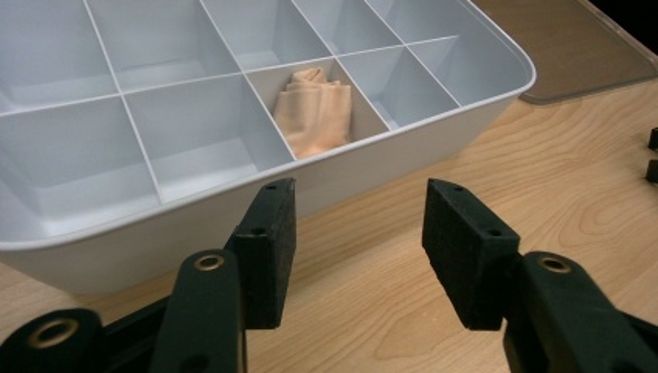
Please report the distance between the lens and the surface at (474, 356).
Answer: Its depth is about 19 cm.
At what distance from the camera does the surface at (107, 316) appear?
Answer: Roughly 16 cm.
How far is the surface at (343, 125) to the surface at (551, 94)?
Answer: Close to 28 cm.
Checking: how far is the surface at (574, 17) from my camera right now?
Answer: 49 cm from the camera.
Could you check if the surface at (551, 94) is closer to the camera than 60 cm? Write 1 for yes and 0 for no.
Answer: 1
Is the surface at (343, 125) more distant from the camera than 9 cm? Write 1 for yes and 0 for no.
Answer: 1
